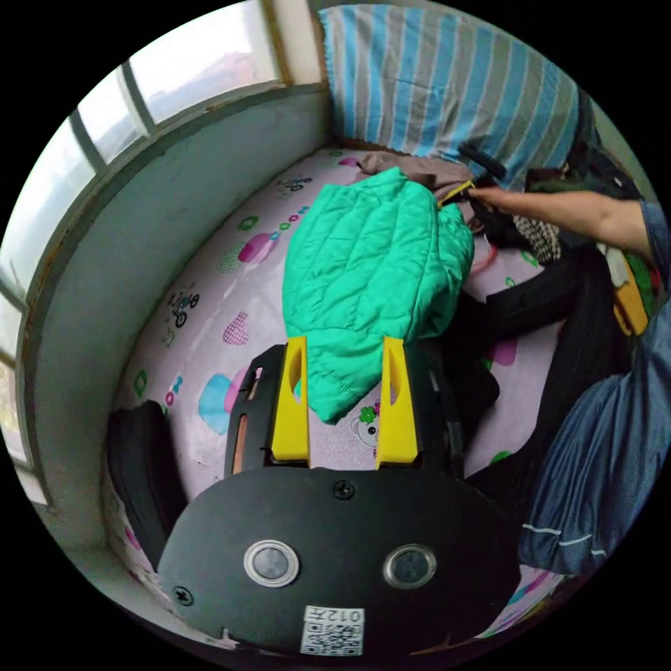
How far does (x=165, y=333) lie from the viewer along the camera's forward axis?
471mm

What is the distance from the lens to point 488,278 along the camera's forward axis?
1.394ft

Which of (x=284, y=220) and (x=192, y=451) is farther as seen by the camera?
(x=284, y=220)

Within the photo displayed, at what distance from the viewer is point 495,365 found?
352 mm

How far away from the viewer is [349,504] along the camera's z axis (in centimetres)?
4.3

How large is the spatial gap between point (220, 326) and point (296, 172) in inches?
31.05

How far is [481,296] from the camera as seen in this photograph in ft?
1.352

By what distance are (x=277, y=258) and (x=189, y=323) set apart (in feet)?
1.041

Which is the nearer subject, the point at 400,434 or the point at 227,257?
the point at 400,434

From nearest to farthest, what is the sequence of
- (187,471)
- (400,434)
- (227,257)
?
(400,434) → (187,471) → (227,257)

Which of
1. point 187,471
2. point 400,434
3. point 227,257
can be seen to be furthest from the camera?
point 227,257

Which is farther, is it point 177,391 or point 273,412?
point 177,391

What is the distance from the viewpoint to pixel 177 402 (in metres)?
0.396

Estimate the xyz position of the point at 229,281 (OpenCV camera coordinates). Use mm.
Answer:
(-315, -175, 496)

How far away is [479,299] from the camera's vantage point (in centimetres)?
41.1

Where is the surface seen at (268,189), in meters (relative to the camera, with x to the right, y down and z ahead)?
(-0.301, -0.650, 0.656)

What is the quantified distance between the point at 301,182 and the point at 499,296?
0.816 meters

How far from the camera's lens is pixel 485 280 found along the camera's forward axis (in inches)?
16.68

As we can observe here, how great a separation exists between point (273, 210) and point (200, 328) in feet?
1.567

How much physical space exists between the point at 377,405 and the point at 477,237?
590mm

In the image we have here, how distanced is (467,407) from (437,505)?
325 mm

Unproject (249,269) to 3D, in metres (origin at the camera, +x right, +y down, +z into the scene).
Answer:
(-0.253, -0.206, 0.500)

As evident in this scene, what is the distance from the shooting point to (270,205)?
23.80 inches
